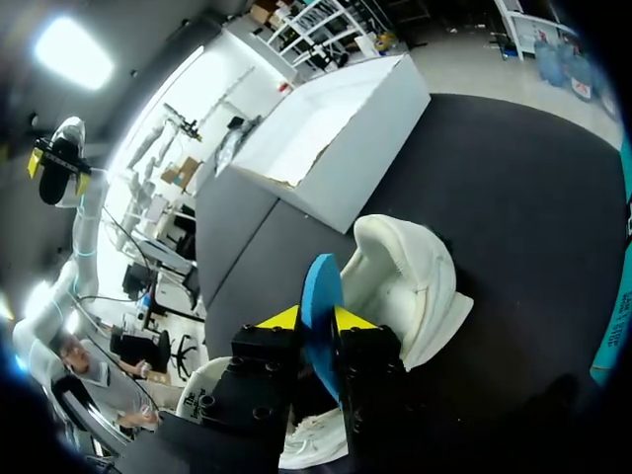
Taking depth into account, the point at (418, 182) and the point at (151, 187) are 194.4 cm apart.
The point at (284, 131) and the point at (404, 209) differ in depth, and the closer of them is the point at (404, 209).
Looking through the camera, the point at (418, 182) is about 23.1 cm away.
In this image, the depth of the point at (393, 200) is roughly 24.5 cm.
The picture puts the point at (212, 171) at a depth of 132.9 cm.
